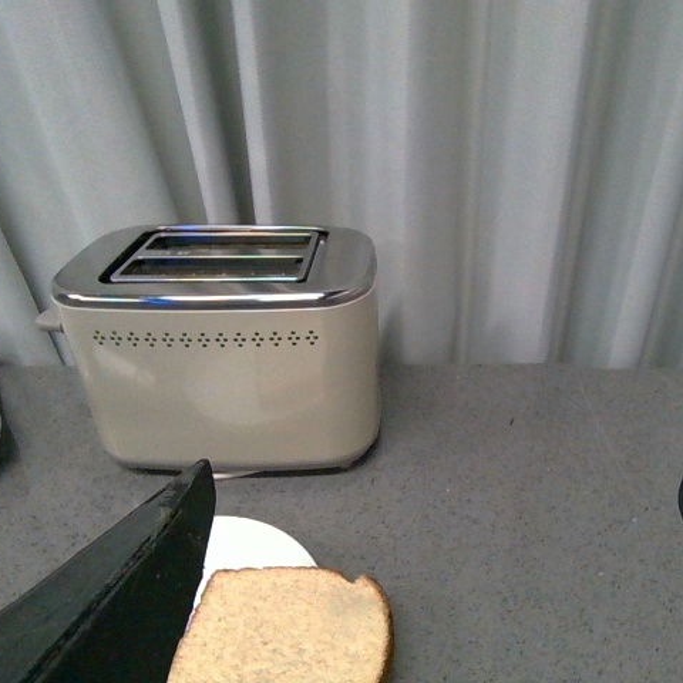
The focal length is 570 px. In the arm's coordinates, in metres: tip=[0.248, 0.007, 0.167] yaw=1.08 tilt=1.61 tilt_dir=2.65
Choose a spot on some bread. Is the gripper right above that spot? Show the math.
Bread: at (285, 625)
Spot straight below the gripper: below the image
Error right in the image ≈ -0.083 m
Error up in the image ≈ 0.157 m
Image right, in the arm's axes = (cos(yaw), sin(yaw)) = (cos(1.08), sin(1.08)) = (0.471, 0.882)
Image up, in the arm's axes = (-sin(yaw), cos(yaw)) = (-0.882, 0.471)
Move = error right × image right + error up × image up = -0.083 × (0.471, 0.882) + 0.157 × (-0.882, 0.471) = (-0.178, 0.001) m
New position = tip + move = (0.248, 0.007) + (-0.178, 0.001) = (0.070, 0.008) m
Length of the move = √((-0.178)² + 0.001²) = 0.178 m
Lined up (within 0.02 m)? 0.178 ≥ 0.02, so no
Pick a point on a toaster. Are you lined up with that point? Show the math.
Toaster: at (225, 340)
Spot straight below the gripper: below the image
Error right in the image ≈ -0.137 m
Error up in the image ≈ 0.300 m
Image right, in the arm's axes = (cos(yaw), sin(yaw)) = (cos(1.08), sin(1.08)) = (0.471, 0.882)
Image up, in the arm's axes = (-sin(yaw), cos(yaw)) = (-0.882, 0.471)
Move = error right × image right + error up × image up = -0.137 × (0.471, 0.882) + 0.300 × (-0.882, 0.471) = (-0.329, 0.020) m
New position = tip + move = (0.248, 0.007) + (-0.329, 0.020) = (-0.081, 0.027) m
Length of the move = √((-0.329)² + 0.020²) = 0.330 m
Lined up (within 0.02 m)? 0.330 ≥ 0.02, so no
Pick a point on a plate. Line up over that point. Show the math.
Plate: at (241, 541)
Spot straight below the gripper: below the image
Error right in the image ≈ -0.130 m
Error up in the image ≈ 0.235 m
Image right, in the arm's axes = (cos(yaw), sin(yaw)) = (cos(1.08), sin(1.08)) = (0.471, 0.882)
Image up, in the arm's axes = (-sin(yaw), cos(yaw)) = (-0.882, 0.471)
Move = error right × image right + error up × image up = -0.130 × (0.471, 0.882) + 0.235 × (-0.882, 0.471) = (-0.268, -0.004) m
New position = tip + move = (0.248, 0.007) + (-0.268, -0.004) = (-0.020, 0.003) m
Length of the move = √((-0.268)² + (-0.004)²) = 0.268 m
Lined up to begin with (within 0.02 m)? 0.268 ≥ 0.02, so no
